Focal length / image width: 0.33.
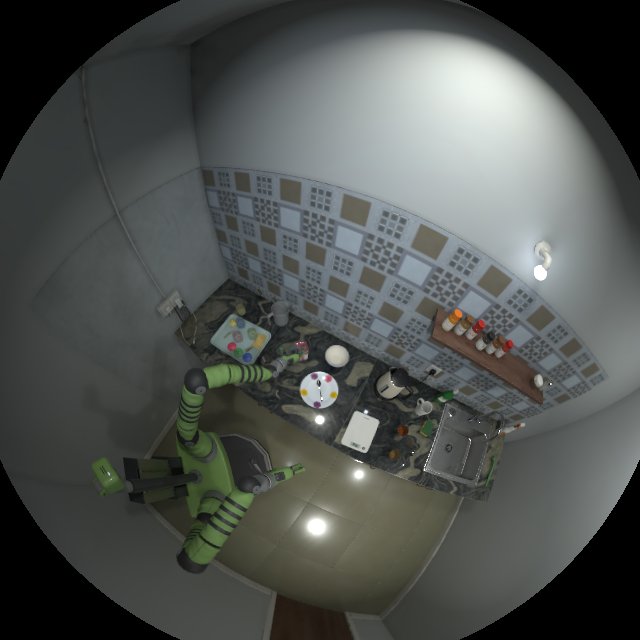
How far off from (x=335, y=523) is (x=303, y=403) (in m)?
1.43

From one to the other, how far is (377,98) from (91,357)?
1776 mm

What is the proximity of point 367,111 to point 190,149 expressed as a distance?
975mm

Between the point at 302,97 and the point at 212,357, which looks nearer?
the point at 302,97

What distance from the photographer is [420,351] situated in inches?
43.17

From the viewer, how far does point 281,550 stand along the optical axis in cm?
108.3

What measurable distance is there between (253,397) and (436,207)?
1.30 m

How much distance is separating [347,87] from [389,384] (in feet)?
4.42

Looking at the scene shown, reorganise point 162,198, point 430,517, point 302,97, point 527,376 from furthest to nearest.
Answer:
point 430,517 → point 162,198 → point 527,376 → point 302,97

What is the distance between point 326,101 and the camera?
422mm

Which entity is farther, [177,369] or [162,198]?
[177,369]

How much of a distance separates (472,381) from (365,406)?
2.286 ft

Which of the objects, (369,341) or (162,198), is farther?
(369,341)

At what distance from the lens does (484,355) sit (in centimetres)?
70.2

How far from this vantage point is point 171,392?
4.984 ft

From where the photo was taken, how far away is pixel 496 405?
3.363ft

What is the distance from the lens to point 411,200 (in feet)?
1.90

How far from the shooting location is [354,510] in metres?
1.39

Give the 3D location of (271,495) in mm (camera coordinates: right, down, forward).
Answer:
(-448, 1620, 1431)

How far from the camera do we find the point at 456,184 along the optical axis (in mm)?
453

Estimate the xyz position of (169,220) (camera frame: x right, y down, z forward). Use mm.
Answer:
(-867, -573, 899)

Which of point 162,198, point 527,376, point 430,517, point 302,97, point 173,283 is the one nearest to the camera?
point 302,97

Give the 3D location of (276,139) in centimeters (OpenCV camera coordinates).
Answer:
(-17.3, -71.9, 60.8)
